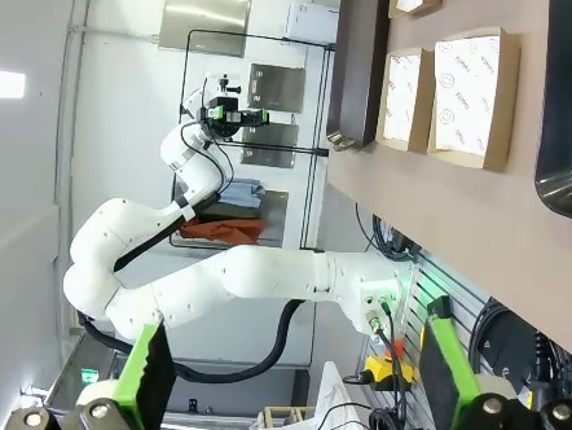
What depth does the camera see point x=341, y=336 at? 3.49 meters
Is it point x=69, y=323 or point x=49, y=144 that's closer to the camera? Point x=49, y=144
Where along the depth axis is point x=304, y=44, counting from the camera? 4.18 meters
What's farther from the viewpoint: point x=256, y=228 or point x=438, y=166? Point x=256, y=228
